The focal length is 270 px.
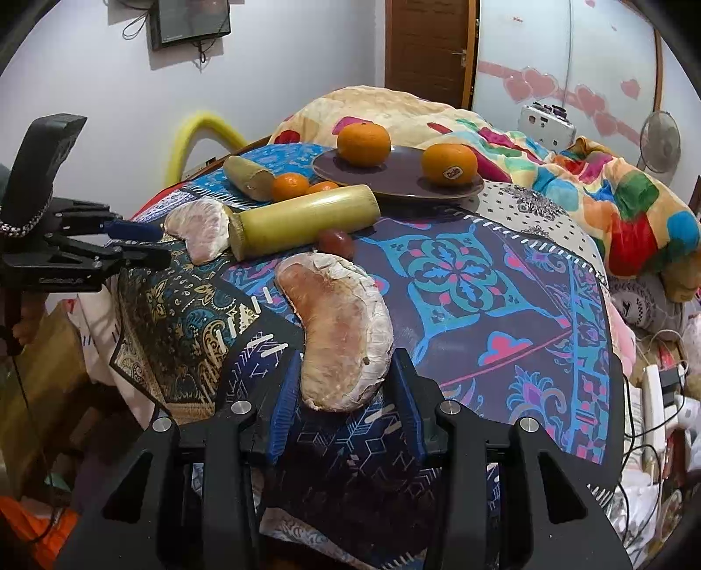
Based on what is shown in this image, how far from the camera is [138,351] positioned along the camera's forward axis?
21.1 cm

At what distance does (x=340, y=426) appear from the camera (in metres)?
0.112

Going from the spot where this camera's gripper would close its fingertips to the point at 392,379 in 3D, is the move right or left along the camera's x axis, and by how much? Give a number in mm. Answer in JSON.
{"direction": "right", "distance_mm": 19}

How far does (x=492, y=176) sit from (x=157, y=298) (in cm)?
52.0

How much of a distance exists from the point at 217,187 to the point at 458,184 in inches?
11.09

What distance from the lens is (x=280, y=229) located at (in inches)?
6.94

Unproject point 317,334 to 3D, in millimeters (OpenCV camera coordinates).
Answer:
(-12, 20, 123)

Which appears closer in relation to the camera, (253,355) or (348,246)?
(253,355)

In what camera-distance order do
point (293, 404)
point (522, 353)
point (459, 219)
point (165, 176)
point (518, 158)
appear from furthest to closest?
point (165, 176), point (518, 158), point (459, 219), point (522, 353), point (293, 404)

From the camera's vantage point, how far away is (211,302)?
0.513 ft

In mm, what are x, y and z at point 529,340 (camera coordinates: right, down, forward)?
(114, 31, 135)

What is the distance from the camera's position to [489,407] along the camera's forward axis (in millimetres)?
108

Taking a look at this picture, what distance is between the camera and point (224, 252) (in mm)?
194

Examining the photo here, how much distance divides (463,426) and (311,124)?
79.7 cm

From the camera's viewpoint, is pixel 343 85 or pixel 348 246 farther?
pixel 343 85

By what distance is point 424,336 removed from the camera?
0.454 feet

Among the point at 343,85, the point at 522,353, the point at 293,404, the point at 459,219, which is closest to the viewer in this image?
the point at 293,404

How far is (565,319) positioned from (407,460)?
14.7 centimetres

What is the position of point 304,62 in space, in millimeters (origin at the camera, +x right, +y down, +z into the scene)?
(-260, -1551, 1344)

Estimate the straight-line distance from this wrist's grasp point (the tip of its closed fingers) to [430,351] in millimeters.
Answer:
44

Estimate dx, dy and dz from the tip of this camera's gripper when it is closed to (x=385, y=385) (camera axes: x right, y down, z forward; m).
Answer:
(0.018, 0.006, -0.012)

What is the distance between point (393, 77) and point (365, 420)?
298.2 centimetres

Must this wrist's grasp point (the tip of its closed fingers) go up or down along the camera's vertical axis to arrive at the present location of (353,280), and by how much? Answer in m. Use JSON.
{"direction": "up", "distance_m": 0.041}

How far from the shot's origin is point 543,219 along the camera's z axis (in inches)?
9.42

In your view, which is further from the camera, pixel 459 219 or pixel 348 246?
pixel 459 219

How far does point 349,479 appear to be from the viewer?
0.363ft

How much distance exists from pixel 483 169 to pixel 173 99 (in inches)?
50.12
